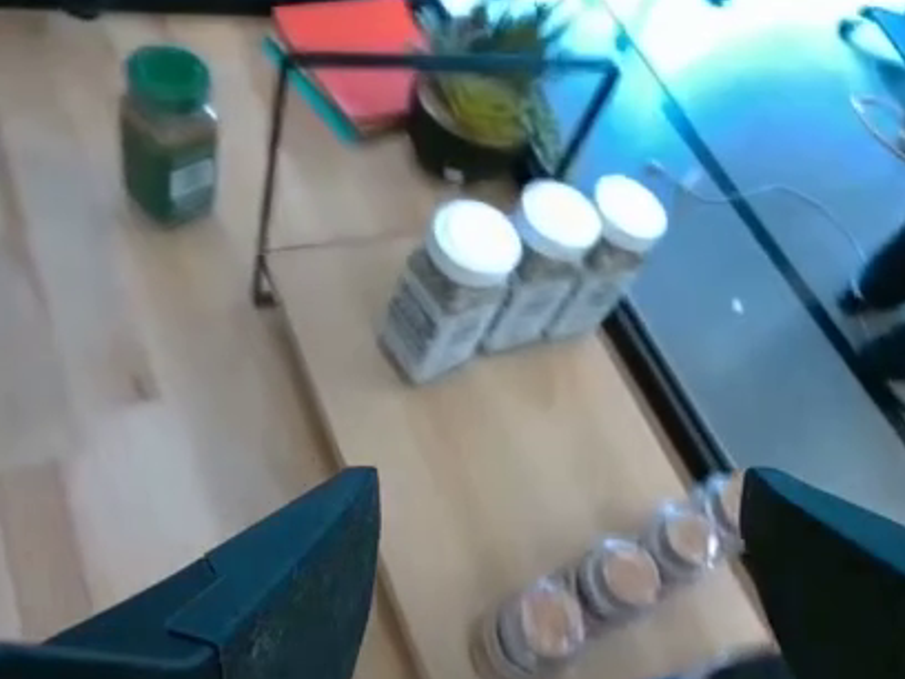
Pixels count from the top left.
Is the claim 'the white-capped spice jar @ <628, 205> is not on the right side of the photo' correct? Answer: no
If this photo were mirrored by mistake, on which side of the green-lidded jar @ <165, 112> would the white-capped spice jar @ <628, 205> appear, right or left? Answer: left
